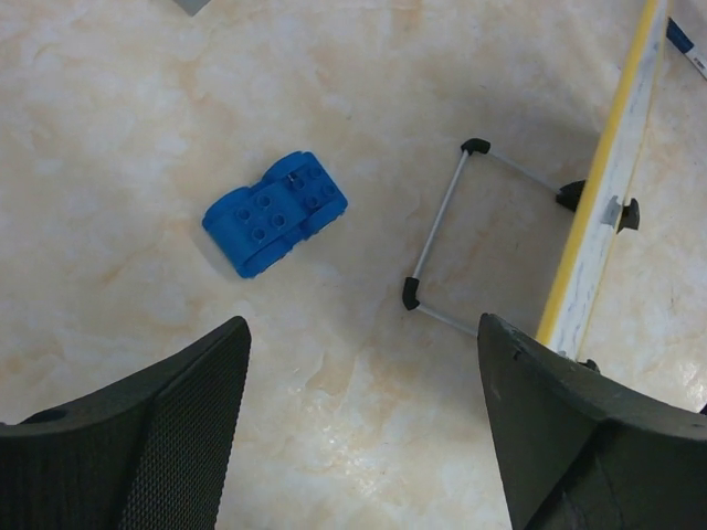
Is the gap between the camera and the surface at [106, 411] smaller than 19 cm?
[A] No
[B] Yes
B
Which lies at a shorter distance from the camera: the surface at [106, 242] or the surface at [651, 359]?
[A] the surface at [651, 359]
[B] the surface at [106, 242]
B
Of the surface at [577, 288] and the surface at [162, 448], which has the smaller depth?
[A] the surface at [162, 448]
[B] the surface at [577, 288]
A
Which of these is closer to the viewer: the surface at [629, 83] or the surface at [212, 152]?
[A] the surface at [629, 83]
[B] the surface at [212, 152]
A
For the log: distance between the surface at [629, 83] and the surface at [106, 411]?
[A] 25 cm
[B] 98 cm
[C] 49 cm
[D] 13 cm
A
